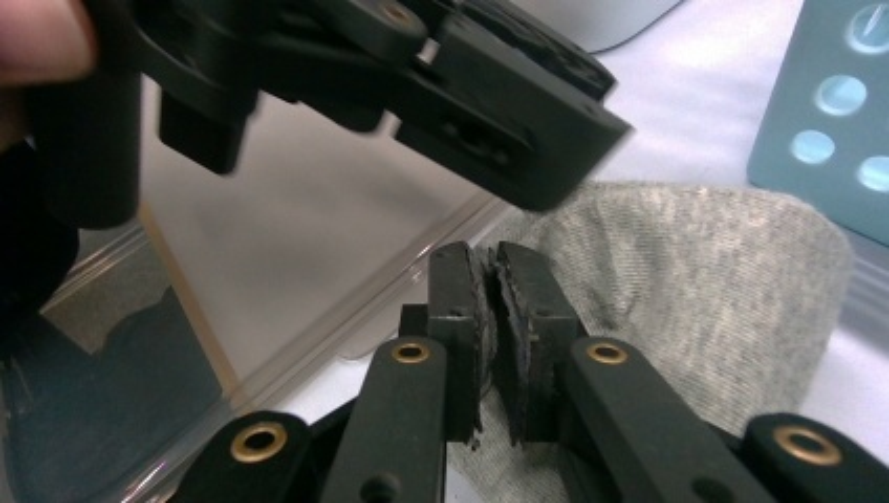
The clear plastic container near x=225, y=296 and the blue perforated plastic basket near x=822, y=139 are 17.6 cm apart.
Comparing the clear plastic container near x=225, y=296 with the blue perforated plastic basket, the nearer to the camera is the blue perforated plastic basket.
